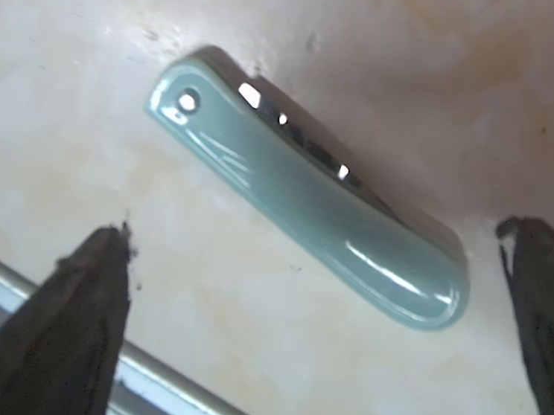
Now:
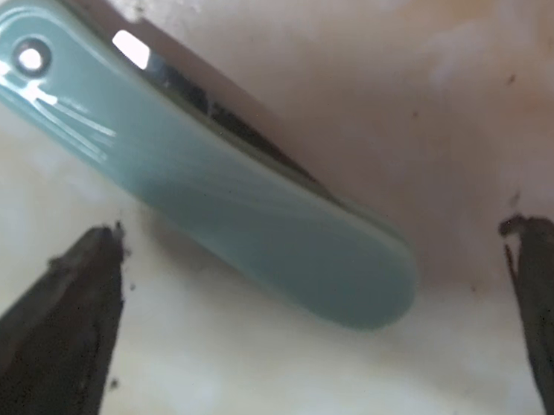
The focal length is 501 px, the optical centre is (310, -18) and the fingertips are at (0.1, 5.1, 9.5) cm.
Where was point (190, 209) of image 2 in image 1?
[292, 219]
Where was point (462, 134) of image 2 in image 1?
[503, 174]
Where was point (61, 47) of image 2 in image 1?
[206, 95]
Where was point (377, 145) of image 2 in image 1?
[433, 178]
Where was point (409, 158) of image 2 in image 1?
[460, 190]
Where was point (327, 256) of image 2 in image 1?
[394, 265]
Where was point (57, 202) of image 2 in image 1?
[198, 208]
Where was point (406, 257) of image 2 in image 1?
[457, 272]
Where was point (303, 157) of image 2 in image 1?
[376, 185]
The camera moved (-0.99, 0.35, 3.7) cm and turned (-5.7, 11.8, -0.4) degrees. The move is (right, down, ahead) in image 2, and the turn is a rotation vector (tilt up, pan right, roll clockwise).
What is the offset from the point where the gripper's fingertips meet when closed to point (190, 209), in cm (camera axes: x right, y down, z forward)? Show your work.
Same point in image 1: (292, 219)
Lens distortion: small, but non-square pixels can throw off triangulation
Depth ~ 10.0 cm
Right of the camera ~ -2.4 cm
Down from the camera ~ 4.2 cm
From the fingertips = (right, down, depth) - fingertips = (-2.4, 4.2, 10.0) - (0.1, 5.1, 9.5) = (-2.5, -0.9, 0.5) cm
Between the fingers? maybe
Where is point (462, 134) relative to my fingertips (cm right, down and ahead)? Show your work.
Same point in image 1: (503, 174)
Lens distortion: small
Corrected for the turn = (503, 174) rotated by (5.7, -11.8, 0.4) degrees = (387, 111)
Parallax in x = 387 - 462 = -75 px
Pixels from centre = 387 - 310 = 77 px
Depth = (focal length * move right - pixels from centre * move ahead) / parallax = (501 * (-0.99) - 77 * 3.7) / (-75) = (-495.99 - 284.9) / (-75) = -780.89 / (-75) = 10.4 cm
Right of the camera ~ 3.1 cm
Down from the camera ~ 3.0 cm
From the fingertips = (right, down, depth) - fingertips = (3.1, 3.0, 10.4) - (0.1, 5.1, 9.5) = (3.0, -2.1, 0.9) cm
Between the fingers? no
